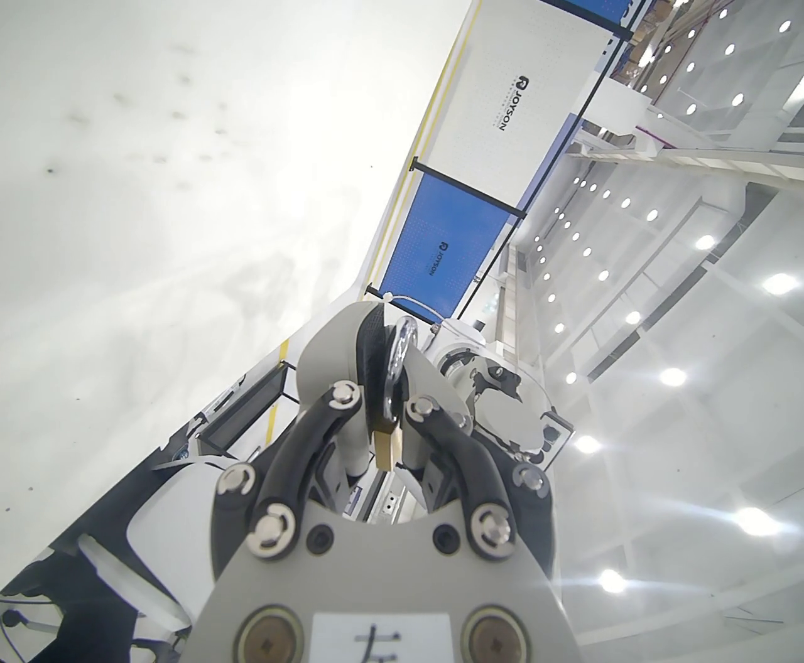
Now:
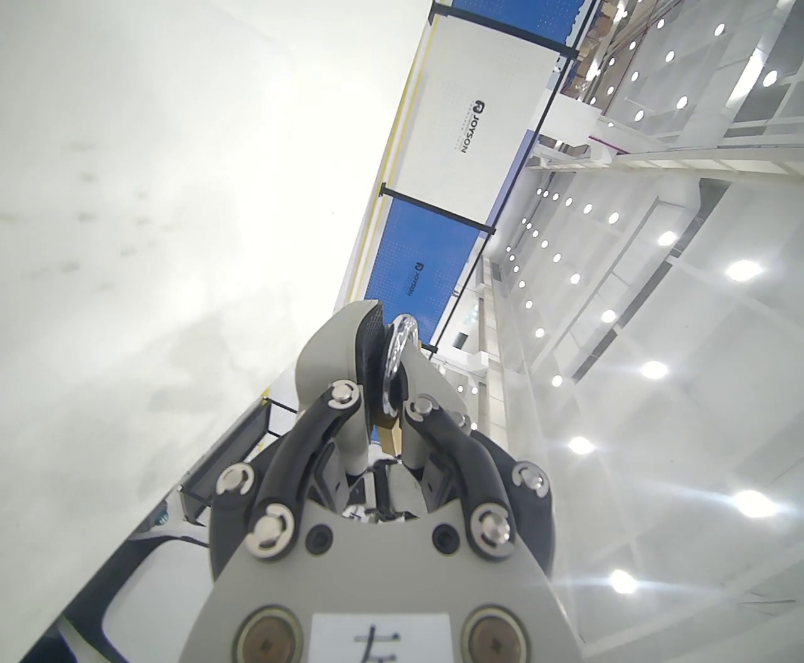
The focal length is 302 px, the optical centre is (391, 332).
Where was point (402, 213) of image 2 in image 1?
[432, 190]
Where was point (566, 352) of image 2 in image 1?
[585, 350]
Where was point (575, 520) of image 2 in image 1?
[572, 515]
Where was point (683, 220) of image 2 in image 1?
[724, 224]
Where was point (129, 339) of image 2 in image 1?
[194, 244]
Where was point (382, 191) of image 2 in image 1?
[413, 165]
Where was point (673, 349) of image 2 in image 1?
[696, 356]
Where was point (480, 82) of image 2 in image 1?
[526, 57]
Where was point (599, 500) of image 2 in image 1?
[599, 499]
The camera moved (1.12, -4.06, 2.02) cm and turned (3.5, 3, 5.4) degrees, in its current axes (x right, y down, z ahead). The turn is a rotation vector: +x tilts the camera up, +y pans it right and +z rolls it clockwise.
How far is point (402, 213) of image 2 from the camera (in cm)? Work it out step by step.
In image 1: (432, 190)
Lens distortion: small
Without the rotation = (432, 190) rotated by (-3.5, -3, -5.4) degrees = (403, 210)
Shift in y = 210 − 213 = -3 px, too small to triangulate
Depth ≈ 281.6 cm
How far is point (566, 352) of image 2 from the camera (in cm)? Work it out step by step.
In image 1: (585, 350)
Lens distortion: small
Without the rotation = (585, 350) rotated by (-3.5, -3, -5.4) degrees = (566, 351)
Shift in y = 351 − 352 = -1 px, too small to triangulate
Depth ≈ 502.8 cm
